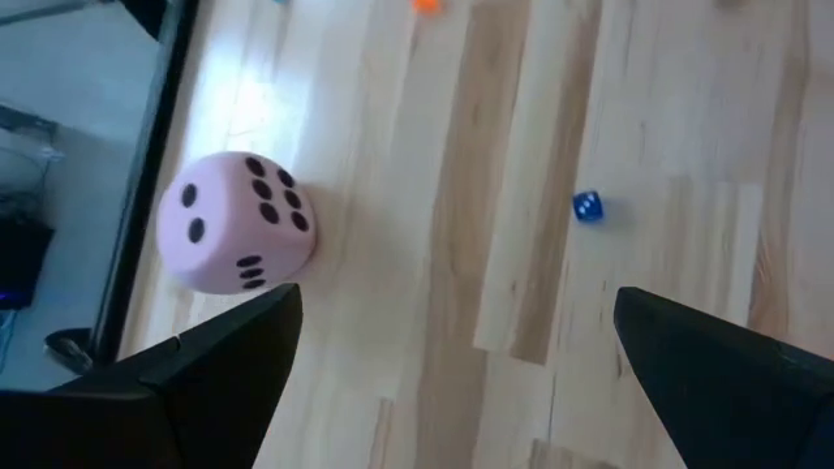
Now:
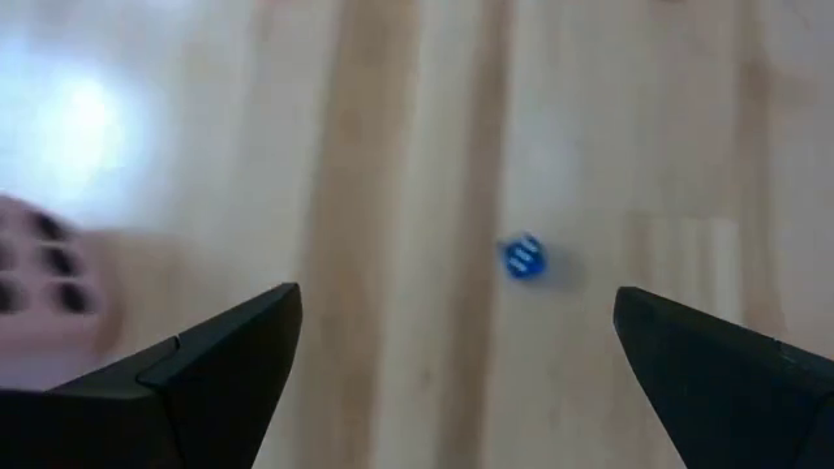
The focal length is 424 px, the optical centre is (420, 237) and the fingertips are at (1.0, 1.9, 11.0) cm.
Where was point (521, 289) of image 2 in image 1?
[586, 229]
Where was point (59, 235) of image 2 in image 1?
[291, 184]
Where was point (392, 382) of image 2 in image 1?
[491, 287]
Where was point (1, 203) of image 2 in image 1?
[263, 162]
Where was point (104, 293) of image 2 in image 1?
[312, 220]
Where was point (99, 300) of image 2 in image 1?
[309, 224]
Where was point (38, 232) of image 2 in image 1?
[281, 181]
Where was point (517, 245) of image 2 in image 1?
[586, 199]
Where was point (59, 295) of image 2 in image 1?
[292, 218]
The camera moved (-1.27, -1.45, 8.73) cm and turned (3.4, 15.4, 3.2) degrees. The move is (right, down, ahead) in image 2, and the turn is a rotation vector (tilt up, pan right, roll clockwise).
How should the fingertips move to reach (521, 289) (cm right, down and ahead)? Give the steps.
In image 1: (586, 229)
Lens distortion: small
With the camera's turn undone = (586, 229) rotated by (-3.4, -15.4, -3.2) degrees = (464, 248)
Shift in x = 464 - 521 = -57 px
Pixels from centre = 464 - 420 = 44 px
Depth = (focal length · move right - pixels from centre · move ahead) / shift = (424 · (-1.27) - 44 · 8.73) / (-57) = (-538.48 - 384.12) / (-57) = -922.6 / (-57) = 16.2 cm
Right of the camera = (x - centre x) · depth / focal length = (521 - 420) · 16.2 / 424 = 3.9 cm
Down from the camera = (y - centre y) · depth / focal length = (289 - 237) · 16.2 / 424 = 2.0 cm
From the fingertips = (right, down, depth) - fingertips = (3.9, 2.0, 16.2) - (1.0, 1.9, 11.0) = (2.9, 0.1, 5.2) cm
Would closing now pinch that exact spot? no
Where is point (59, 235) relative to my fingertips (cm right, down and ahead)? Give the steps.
In image 1: (291, 184)
Lens distortion: small
With the camera's turn undone = (291, 184) rotated by (-3.4, -15.4, -3.2) degrees = (150, 216)
Shift in x = 150 - 59 = 91 px
Pixels from centre = 150 - 420 = -270 px
Depth = (focal length · move right - pixels from centre · move ahead) / shift = (424 · (-1.27) - (-270) · 8.73) / 91 = (-538.48 - (-2357.1)) / 91 = 1818.62 / 91 = 20.0 cm
Right of the camera ≈ -17.3 cm
Down from the camera ≈ -0.1 cm
From the fingertips = (right, down, depth) - fingertips = (-17.3, -0.1, 20.0) - (1.0, 1.9, 11.0) = (-18.3, -2.0, 9.0) cm
Would closing now pinch that exact spot? no
